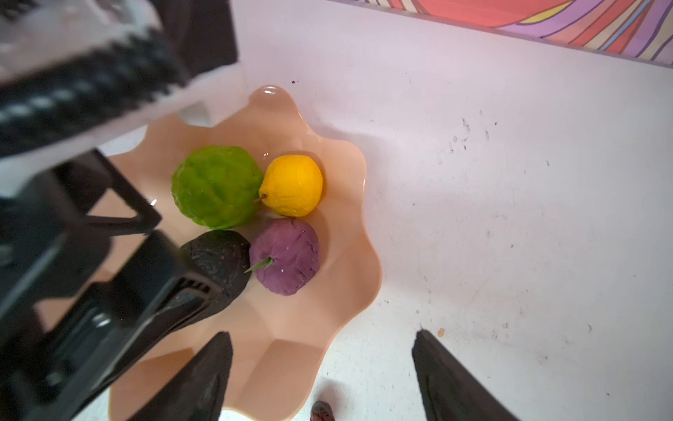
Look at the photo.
In pixel coordinates with the origin at the top-left and y increasing downward, which has the larger y value: the bumpy lime-green ball located at column 218, row 177 or the purple ball located at column 286, row 241?
Options: the bumpy lime-green ball | the purple ball
=> the purple ball
Which vertical edge of the frame is not the closest one to the bumpy lime-green ball located at column 218, row 177, right or left?
Options: right | left
=> right
